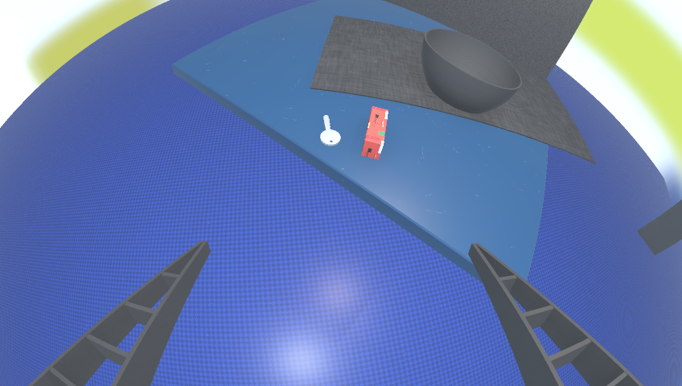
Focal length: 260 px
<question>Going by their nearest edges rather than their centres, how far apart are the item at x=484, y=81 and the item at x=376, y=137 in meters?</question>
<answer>0.122</answer>
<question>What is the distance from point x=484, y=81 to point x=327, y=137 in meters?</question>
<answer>0.252</answer>
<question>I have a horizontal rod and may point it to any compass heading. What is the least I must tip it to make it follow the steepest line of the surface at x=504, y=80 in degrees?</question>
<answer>75</answer>
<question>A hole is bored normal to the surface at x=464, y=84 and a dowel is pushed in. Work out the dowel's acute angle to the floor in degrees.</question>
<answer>9</answer>
